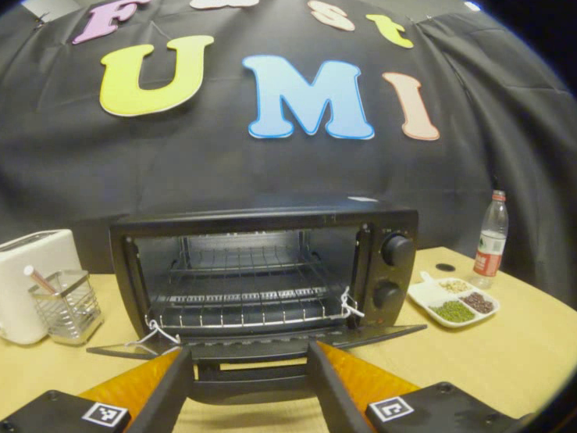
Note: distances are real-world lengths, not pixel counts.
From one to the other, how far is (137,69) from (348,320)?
0.885 m

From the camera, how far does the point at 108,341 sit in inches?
10.90

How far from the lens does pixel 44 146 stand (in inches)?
17.37

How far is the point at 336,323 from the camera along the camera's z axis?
323 mm

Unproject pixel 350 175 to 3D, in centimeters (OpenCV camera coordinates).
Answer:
(19.0, -14.0, 73.0)

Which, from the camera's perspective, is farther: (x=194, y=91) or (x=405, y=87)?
(x=405, y=87)

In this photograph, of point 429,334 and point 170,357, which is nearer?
point 170,357

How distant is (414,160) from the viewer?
0.782 metres

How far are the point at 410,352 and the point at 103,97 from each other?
0.971m

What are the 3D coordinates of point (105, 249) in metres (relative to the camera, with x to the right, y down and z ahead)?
(-0.505, 0.096, 0.551)

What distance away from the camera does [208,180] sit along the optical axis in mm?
630

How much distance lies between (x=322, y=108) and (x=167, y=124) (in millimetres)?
453

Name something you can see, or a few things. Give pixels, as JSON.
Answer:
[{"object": "oven", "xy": [265, 272]}, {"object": "door handle", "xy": [250, 381]}]

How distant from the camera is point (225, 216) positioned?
0.821ft

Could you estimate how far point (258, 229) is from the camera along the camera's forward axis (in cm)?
25.7

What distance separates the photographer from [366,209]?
0.292 m

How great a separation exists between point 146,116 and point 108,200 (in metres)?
0.285

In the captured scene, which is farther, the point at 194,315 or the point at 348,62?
the point at 348,62
